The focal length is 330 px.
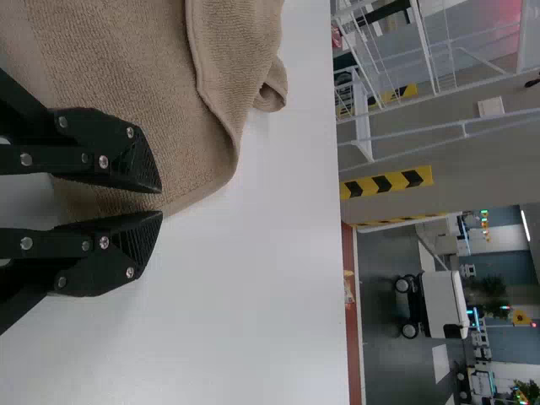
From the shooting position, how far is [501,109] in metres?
1.881

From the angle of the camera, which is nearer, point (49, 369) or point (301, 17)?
point (49, 369)

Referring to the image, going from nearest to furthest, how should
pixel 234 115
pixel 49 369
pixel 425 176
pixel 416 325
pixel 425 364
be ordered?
pixel 49 369
pixel 234 115
pixel 425 176
pixel 416 325
pixel 425 364

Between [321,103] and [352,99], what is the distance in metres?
1.879

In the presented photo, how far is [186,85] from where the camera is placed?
9.78 inches

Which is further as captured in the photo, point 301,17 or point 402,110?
point 402,110

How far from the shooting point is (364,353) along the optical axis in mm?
2801

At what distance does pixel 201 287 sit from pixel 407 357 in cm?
455.8

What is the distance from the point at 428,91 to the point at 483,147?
55.2cm

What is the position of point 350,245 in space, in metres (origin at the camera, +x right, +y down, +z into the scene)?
(0.675, 0.394, 2.930)

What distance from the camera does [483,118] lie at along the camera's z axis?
1658mm

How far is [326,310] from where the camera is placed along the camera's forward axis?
404 mm

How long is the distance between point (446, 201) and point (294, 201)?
89.80 inches

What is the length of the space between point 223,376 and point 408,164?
81.74 inches

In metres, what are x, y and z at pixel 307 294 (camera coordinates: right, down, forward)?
(0.038, 0.105, 0.371)

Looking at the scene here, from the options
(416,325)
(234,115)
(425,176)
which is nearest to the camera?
(234,115)

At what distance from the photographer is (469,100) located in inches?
79.05

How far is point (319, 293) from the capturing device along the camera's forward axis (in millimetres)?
396

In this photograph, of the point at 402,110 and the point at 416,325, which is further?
the point at 416,325

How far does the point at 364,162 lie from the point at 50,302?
7.251 feet

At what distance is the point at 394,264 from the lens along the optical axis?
425.7 cm

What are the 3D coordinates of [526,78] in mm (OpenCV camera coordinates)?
(1424, -694, 1860)

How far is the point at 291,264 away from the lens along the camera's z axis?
0.351 metres
